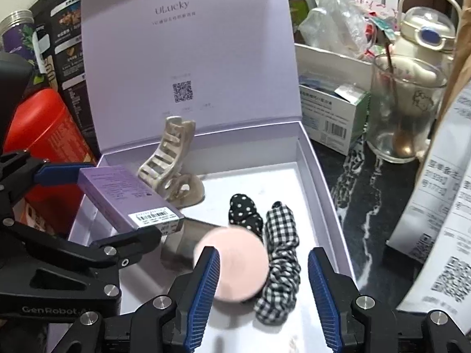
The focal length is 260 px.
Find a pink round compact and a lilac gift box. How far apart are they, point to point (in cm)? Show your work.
Pink round compact: at (244, 258), depth ~ 16.1 cm
Lilac gift box: at (187, 27), depth ~ 20.2 cm
Difference in the image plane ~ 20.8 cm
Depth difference = 20.2 - 16.1 = 4.1 cm
Straight-line distance = sqrt(difference in the image plane**2 + depth difference**2) = sqrt(20.8**2 + 4.1**2) = 21.2 cm
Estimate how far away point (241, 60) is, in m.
0.218
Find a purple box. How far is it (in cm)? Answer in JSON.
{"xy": [120, 195], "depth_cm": 16.6}
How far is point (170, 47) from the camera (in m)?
0.208
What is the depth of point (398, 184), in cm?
25.4
